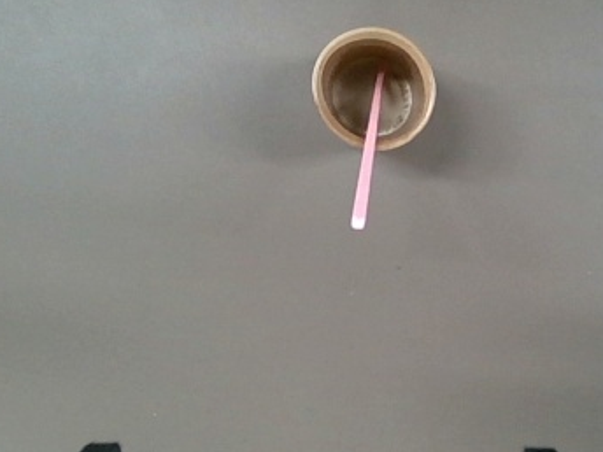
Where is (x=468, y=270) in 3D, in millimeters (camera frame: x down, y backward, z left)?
(39, -581, -146)

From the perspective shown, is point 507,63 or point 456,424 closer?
point 507,63

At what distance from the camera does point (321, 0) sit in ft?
1.856

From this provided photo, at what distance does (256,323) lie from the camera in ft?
2.002

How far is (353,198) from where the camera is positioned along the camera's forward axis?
1.918 ft

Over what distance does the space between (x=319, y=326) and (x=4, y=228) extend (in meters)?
0.291

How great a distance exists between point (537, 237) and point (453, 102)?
0.137 meters

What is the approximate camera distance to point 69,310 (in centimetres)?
62.9

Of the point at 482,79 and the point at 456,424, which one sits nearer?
the point at 482,79

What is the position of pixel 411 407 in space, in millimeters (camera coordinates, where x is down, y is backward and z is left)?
(163, -603, -99)

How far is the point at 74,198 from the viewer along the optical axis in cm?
61.5

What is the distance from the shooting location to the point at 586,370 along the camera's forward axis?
22.81 inches

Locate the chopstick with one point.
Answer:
[367, 169]

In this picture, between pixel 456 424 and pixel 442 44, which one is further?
pixel 456 424

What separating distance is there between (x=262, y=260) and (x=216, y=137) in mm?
113

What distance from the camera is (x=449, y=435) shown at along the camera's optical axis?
603mm

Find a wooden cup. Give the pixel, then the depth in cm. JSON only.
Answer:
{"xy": [374, 88], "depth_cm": 56.1}

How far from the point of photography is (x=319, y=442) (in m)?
0.618

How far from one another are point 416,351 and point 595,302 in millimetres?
163
